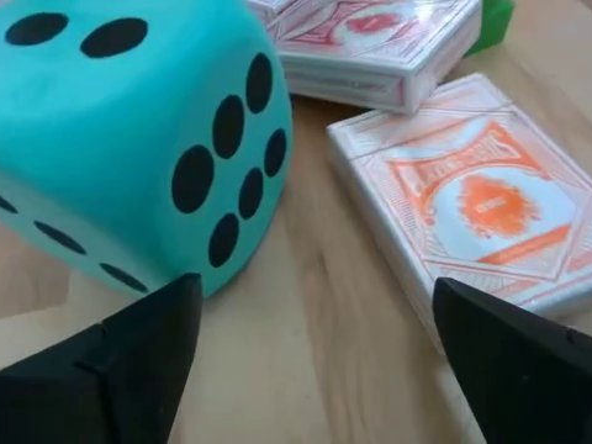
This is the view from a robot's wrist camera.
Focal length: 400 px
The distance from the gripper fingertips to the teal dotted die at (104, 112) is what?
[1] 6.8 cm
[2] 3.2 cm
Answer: 1
